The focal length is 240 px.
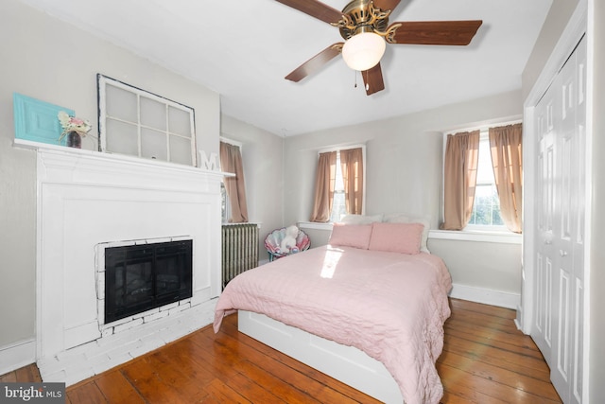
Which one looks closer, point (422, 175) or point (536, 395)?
point (536, 395)

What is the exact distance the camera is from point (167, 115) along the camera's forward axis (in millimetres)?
2477

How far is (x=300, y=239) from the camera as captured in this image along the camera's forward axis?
13.9 ft

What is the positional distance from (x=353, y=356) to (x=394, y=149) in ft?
9.40

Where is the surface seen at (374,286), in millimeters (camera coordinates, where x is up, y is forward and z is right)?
(-597, 1726, 513)

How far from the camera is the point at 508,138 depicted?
9.56 feet

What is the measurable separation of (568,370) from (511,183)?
2168mm

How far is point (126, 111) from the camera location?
7.14ft

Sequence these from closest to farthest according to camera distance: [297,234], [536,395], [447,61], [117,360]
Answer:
[536,395] < [117,360] < [447,61] < [297,234]

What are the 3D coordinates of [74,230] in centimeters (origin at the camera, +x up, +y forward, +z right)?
(-21, 184, -173)

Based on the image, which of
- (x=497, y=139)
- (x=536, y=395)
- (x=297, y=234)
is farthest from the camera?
(x=297, y=234)

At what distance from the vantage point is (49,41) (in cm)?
179

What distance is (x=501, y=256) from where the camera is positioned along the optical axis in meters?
2.84

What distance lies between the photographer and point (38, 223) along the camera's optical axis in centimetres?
168

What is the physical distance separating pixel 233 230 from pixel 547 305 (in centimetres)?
330

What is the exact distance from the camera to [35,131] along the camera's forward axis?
1.68 m

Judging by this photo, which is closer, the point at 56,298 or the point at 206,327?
the point at 56,298

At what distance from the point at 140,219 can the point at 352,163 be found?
3.11 m

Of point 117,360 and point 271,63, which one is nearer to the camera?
point 117,360

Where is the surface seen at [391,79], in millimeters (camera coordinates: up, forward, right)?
(1294, 2582, 948)

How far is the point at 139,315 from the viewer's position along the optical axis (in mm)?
2164

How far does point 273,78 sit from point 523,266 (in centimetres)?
305

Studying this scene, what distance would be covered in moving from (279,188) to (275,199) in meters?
0.23
